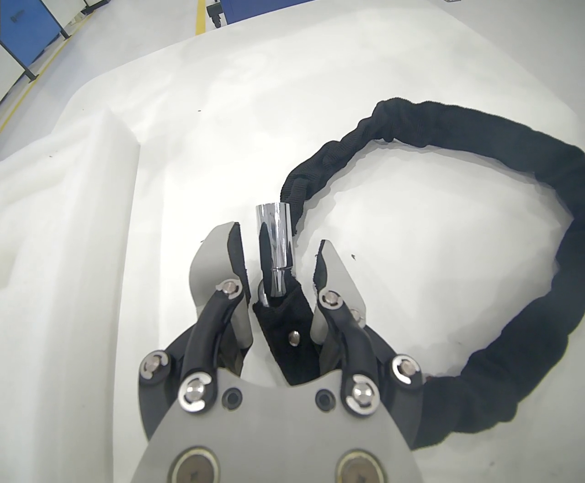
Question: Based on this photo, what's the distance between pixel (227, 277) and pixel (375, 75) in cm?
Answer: 25.7 cm

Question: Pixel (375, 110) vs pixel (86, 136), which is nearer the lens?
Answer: pixel (375, 110)

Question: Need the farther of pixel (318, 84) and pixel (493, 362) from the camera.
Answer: pixel (318, 84)

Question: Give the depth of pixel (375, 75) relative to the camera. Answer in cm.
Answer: 21.6 cm

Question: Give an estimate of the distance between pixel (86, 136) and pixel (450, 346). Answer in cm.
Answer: 33.8 cm

